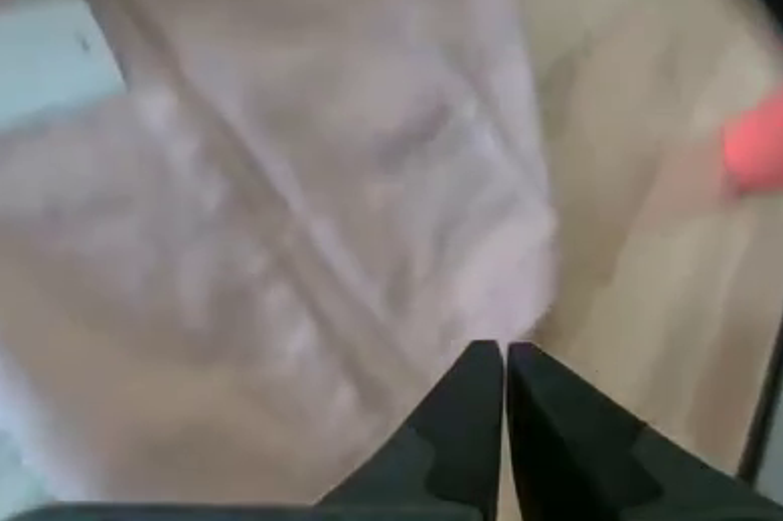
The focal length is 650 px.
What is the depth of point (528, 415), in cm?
8.6
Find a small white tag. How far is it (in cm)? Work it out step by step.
Pixel: (21, 53)
Edge pixels: (2, 2), (41, 119)
Apparent size = √((41 - 2)² + (119 - 2)²) = 123 px
True size ≈ 4.3 cm
Distance from the camera = focal length × true size / apparent size = 650 × 4.3 / 123 = 22.7 cm
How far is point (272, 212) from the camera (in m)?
0.259
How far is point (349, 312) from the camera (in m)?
0.268
